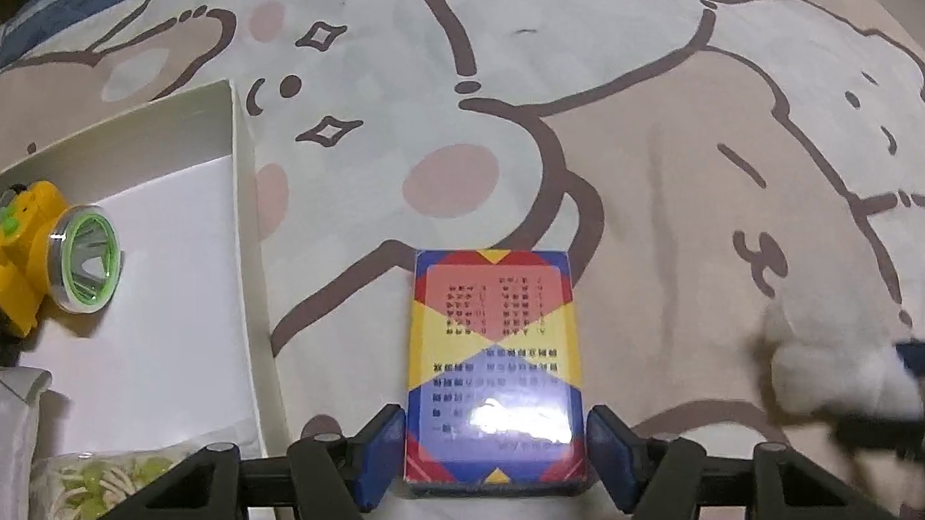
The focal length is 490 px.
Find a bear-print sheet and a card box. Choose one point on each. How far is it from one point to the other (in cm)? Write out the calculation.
Bear-print sheet: pixel (663, 164), depth ≈ 23.2 cm
Card box: pixel (494, 367), depth ≈ 15.6 cm
Offset in the image plane ≈ 12.4 cm
Depth offset = 23.2 − 15.6 = 7.6 cm
Distance = √(offset in the image plane² + depth offset²) = √(12.4² + 7.6²) = 14.5 cm
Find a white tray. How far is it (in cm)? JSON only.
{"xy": [247, 242], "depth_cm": 18.1}
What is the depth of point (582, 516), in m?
0.16
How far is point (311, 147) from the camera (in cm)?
23.9
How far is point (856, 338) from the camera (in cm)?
15.6
